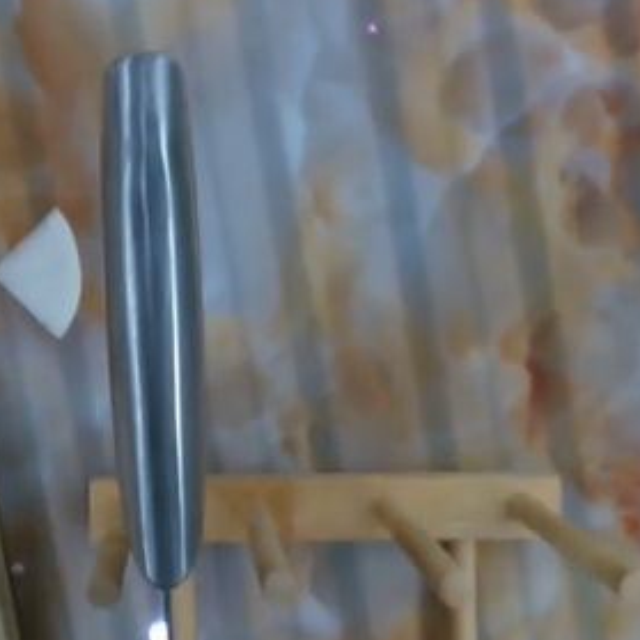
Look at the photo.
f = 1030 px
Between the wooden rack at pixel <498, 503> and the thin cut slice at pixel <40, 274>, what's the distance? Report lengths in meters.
0.173
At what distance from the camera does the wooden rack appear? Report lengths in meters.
0.347
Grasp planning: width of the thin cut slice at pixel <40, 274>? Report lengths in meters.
0.027
